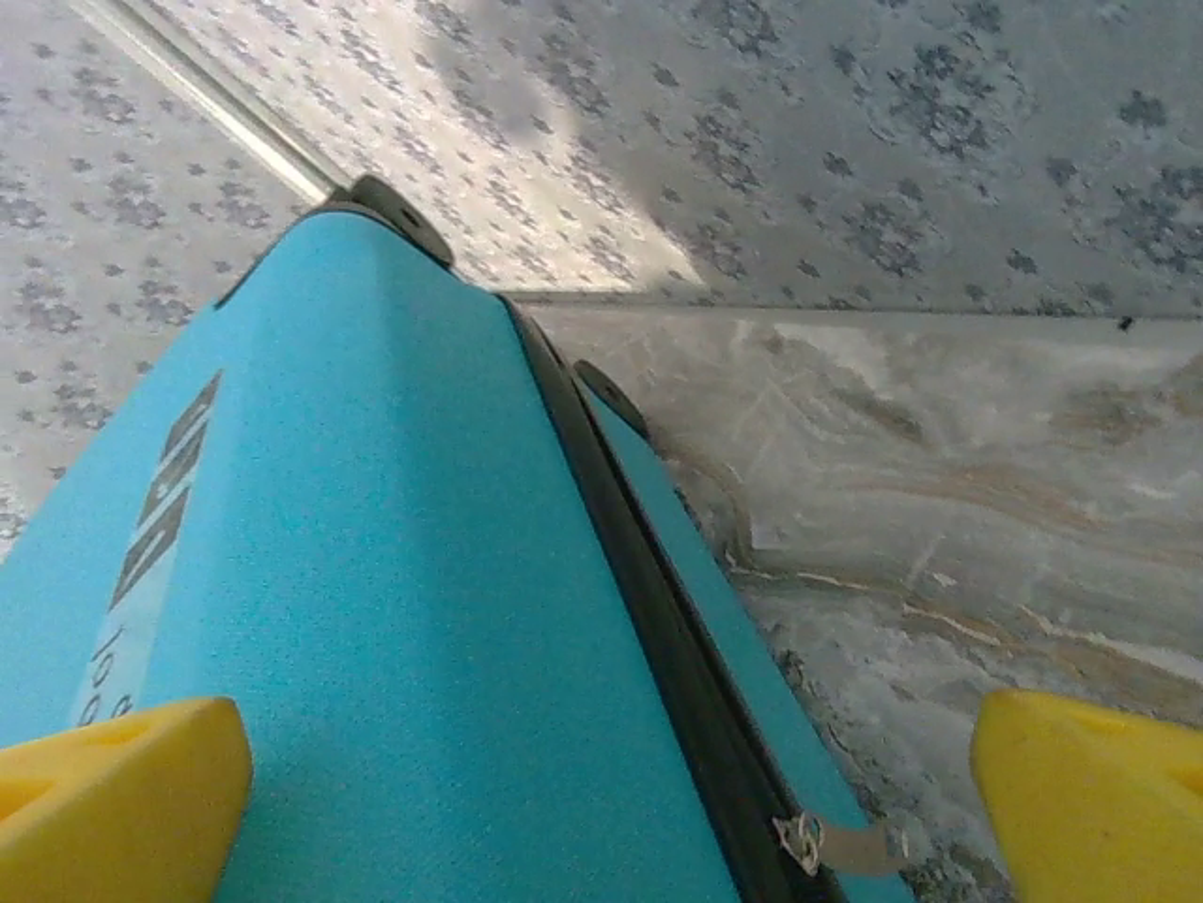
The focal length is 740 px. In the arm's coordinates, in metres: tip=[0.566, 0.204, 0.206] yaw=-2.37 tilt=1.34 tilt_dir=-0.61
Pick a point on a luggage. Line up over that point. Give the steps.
Luggage: pixel (374, 621)
Spot straight below the gripper: below the image
Gap right in the image ≈ -0.041 m
Gap up in the image ≈ 0.029 m
Image right, in the arm's axes = (cos(yaw), sin(yaw)) = (cos(-2.37), sin(-2.37)) = (-0.717, -0.697)
Image up, in the arm's axes = (-sin(yaw), cos(yaw)) = (0.697, -0.717)
Move = gap right × image right + gap up × image up = -0.041 × (-0.717, -0.697) + 0.029 × (0.697, -0.717) = (0.050, 0.008) m
Goal = tip + move = (0.566, 0.204) + (0.050, 0.008) = (0.616, 0.212) m
Distance to move = √(0.050² + 0.008²) = 0.051 m
Lined up to begin with (within 0.02 m)? 0.051 ≥ 0.02, so no
